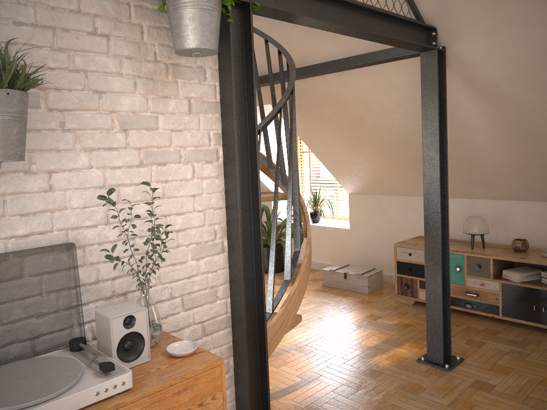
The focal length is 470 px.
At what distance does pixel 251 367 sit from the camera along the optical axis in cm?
228

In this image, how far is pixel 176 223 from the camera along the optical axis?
6.62 feet

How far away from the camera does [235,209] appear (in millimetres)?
2150

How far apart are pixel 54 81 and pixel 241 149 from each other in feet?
2.80

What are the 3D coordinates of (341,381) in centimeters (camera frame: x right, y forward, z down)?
(49, 340, 141)

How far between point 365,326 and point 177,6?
140 inches

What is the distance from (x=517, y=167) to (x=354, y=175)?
188 centimetres

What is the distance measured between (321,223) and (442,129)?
343cm

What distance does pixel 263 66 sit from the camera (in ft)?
15.3

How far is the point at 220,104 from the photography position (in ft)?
7.12

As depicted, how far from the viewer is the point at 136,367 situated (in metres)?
1.60

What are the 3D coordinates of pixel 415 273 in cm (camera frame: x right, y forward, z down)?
(148, 490, 91)

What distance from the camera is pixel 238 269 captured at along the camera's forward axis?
2170 mm

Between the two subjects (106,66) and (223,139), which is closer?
(106,66)

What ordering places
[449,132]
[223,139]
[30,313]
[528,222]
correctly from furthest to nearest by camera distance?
[528,222] > [449,132] > [223,139] > [30,313]

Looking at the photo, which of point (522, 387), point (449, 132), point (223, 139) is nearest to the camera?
point (223, 139)

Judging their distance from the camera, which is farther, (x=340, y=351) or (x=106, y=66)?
(x=340, y=351)

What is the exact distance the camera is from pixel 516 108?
3.68 metres

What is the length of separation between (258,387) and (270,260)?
684 mm

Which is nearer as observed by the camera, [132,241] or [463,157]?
[132,241]

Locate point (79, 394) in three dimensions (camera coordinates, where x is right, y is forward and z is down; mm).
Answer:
(-541, 1323, 587)

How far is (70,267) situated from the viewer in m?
1.70

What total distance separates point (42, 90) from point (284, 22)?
2.73 m
